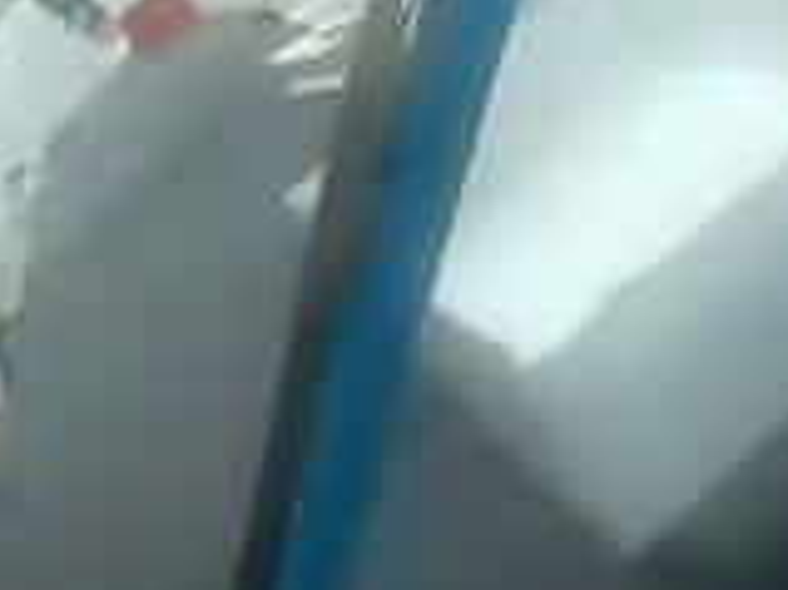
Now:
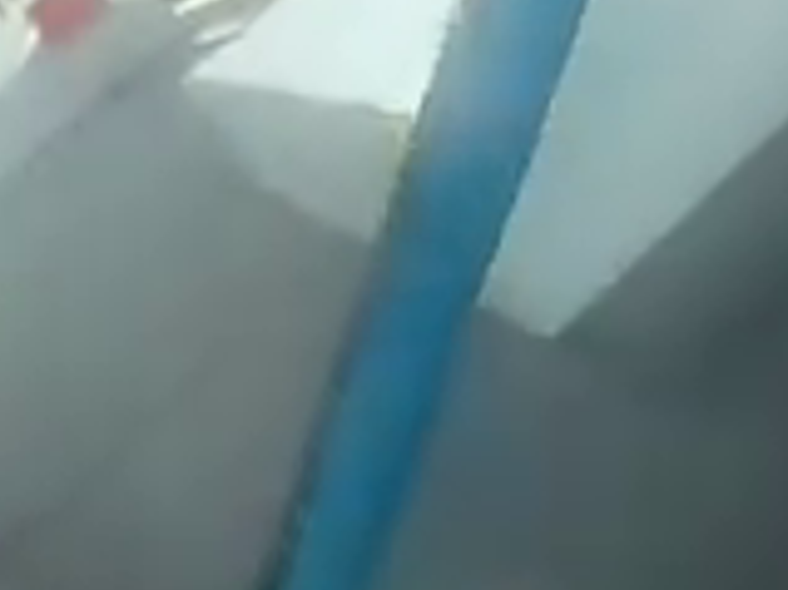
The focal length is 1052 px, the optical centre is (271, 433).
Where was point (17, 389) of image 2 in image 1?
[118, 483]
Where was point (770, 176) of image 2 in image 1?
out of view
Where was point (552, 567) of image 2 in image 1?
out of view
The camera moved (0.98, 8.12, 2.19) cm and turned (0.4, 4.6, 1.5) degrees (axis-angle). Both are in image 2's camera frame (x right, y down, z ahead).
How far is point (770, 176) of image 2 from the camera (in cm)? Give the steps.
In image 1: out of view, so can't triangulate
Depth by eye ~ 36.0 cm
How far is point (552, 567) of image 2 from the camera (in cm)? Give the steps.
In image 1: out of view, so can't triangulate
Depth by eye ~ 30.1 cm
